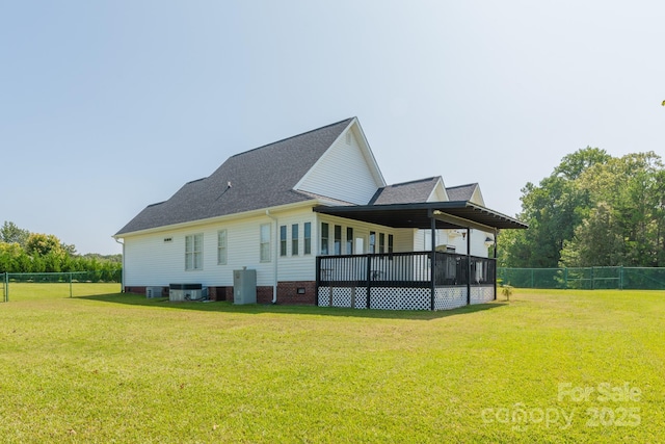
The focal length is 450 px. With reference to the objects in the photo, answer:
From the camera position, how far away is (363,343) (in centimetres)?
731

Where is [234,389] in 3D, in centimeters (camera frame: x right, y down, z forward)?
(-106, 181, 493)

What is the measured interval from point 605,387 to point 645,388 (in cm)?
42

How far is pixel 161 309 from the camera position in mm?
14797

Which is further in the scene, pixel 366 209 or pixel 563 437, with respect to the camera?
pixel 366 209

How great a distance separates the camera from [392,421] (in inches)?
161

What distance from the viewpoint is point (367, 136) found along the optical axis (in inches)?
774

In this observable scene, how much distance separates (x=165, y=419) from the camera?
13.8 feet

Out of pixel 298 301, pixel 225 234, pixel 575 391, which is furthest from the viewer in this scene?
pixel 225 234

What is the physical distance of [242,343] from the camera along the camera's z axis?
7430 millimetres

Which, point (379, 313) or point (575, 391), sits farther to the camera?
point (379, 313)

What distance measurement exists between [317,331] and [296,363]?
8.88 feet

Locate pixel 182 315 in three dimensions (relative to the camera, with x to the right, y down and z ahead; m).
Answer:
(-4.05, 2.52, 12.27)

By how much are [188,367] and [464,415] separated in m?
3.49

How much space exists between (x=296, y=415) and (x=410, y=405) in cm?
111

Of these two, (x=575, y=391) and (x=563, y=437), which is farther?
(x=575, y=391)

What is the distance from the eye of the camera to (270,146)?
22.6 meters

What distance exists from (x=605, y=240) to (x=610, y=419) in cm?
3894

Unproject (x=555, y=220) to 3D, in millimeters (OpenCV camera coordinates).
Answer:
(24372, -114, 49719)

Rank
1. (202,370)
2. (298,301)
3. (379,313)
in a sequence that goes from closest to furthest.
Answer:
(202,370)
(379,313)
(298,301)

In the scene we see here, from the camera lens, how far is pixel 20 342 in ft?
25.3

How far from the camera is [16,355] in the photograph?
22.0ft

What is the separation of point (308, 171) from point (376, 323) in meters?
8.77
